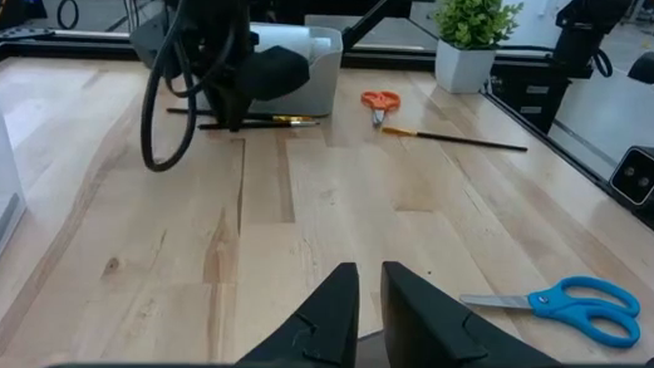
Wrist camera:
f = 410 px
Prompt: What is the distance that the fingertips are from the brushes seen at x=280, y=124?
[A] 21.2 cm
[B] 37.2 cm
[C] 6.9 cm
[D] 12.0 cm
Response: B

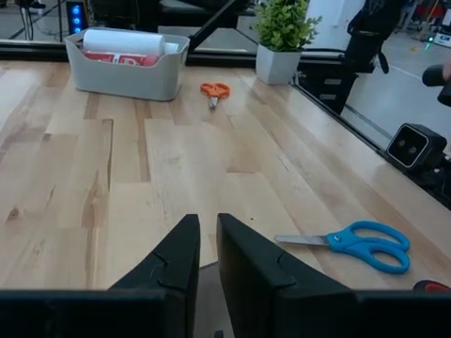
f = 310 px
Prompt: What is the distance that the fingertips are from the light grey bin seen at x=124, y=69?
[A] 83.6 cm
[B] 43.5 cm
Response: B

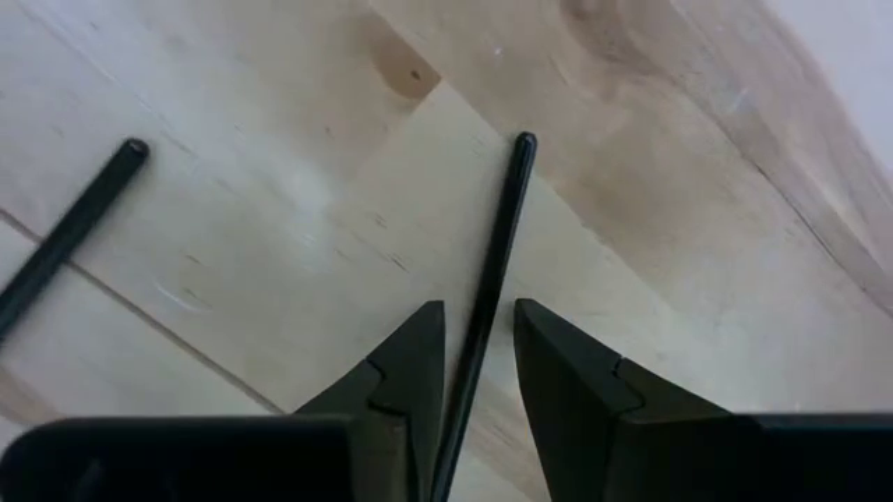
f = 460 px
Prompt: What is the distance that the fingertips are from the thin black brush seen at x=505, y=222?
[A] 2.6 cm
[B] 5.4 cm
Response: A

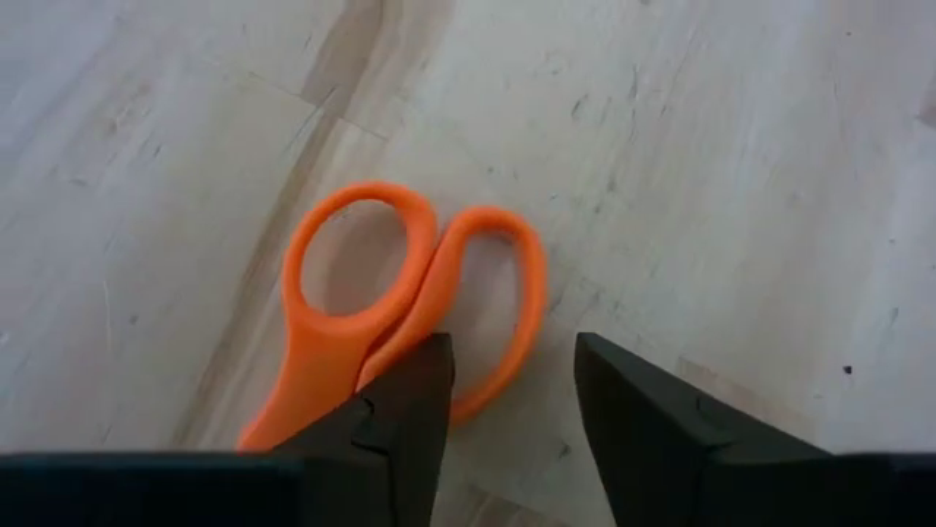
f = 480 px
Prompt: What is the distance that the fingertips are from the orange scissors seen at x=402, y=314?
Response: 2.9 cm

